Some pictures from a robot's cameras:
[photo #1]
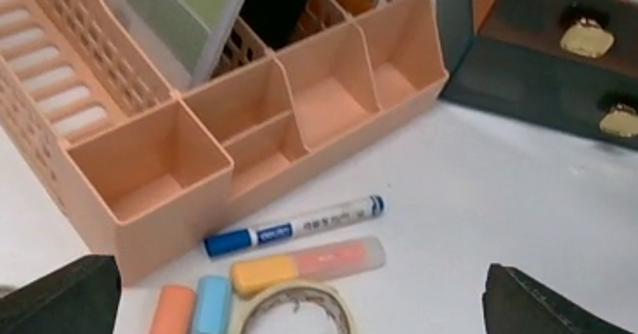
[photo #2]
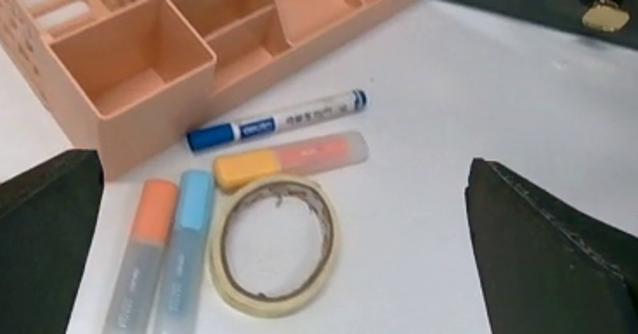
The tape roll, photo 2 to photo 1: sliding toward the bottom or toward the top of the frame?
toward the bottom

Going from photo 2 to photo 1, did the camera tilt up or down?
up

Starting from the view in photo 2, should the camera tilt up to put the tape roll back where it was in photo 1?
yes

